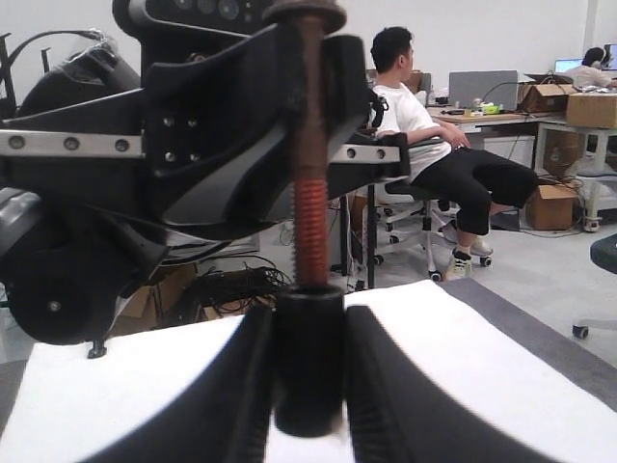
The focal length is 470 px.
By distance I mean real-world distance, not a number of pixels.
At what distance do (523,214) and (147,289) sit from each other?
2523 millimetres

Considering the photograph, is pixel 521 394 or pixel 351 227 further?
pixel 351 227

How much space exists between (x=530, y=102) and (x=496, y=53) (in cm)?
173.9

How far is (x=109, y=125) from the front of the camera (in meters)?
0.164

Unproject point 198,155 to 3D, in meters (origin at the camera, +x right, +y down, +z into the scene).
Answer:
(-0.036, -0.017, 0.154)

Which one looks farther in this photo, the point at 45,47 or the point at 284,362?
the point at 45,47

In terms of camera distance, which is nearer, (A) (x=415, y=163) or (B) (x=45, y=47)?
(A) (x=415, y=163)

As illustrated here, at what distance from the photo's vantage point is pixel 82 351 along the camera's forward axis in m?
0.631

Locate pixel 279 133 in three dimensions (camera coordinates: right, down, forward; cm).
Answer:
(-0.7, -1.8, 11.1)

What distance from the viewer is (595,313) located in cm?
203.3

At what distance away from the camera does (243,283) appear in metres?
2.011

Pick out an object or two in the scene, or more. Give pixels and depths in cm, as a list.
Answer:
- black sleeve (309, 363): 10.6 cm

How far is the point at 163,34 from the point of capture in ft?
0.650

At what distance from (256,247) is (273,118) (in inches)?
112.21

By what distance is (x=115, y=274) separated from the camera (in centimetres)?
23.2

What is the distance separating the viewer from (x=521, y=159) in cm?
343.1

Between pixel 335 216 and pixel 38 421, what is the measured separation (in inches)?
78.25

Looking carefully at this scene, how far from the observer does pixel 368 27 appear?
175.93 inches
